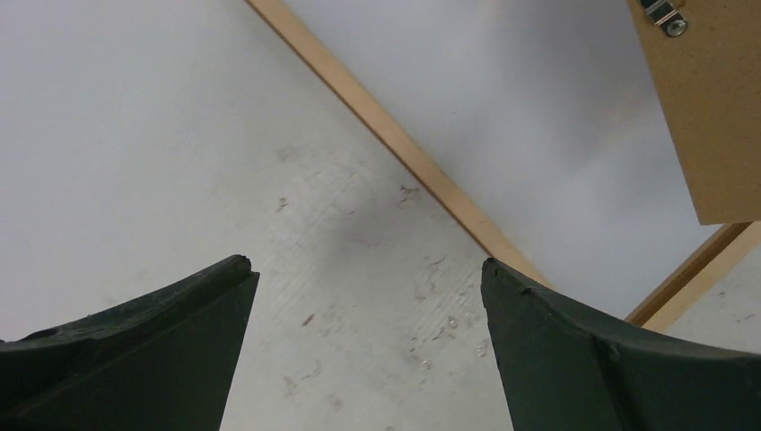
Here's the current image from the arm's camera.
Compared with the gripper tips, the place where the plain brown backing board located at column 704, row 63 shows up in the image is higher.
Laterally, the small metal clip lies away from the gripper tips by 4.7 inches to the right.
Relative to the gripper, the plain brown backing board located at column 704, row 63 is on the right.
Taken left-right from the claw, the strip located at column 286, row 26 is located 2.5 inches to the left.
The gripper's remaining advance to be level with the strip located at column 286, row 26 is 8.2 inches.
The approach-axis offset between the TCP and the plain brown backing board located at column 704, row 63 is 2.7 inches.
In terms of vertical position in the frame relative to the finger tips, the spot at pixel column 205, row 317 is further down.
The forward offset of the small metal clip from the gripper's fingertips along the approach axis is 3.1 inches.
